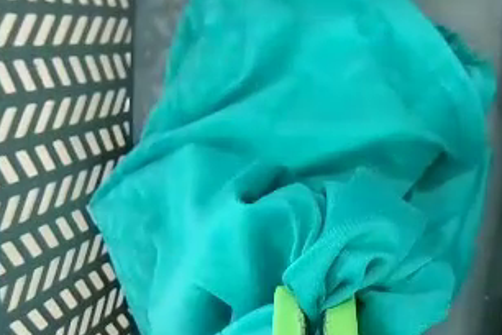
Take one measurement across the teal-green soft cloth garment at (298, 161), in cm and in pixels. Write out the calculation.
Real span: about 14.5 cm
Edge pixels: (163, 95), (473, 246)
Span in pixels = sqrt((473 - 163)^2 + (246 - 95)^2) = 345 px
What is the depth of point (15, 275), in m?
0.217
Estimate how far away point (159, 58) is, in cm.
29.8
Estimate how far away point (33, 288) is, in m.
0.229
